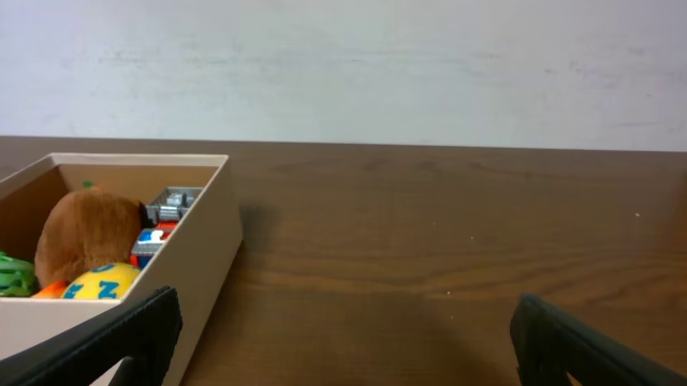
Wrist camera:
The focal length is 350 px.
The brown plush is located 267 mm from the end effector's fingertips.
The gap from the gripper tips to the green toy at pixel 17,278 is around 289 mm.
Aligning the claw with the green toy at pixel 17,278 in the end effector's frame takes 240 mm to the left and 93 mm down.
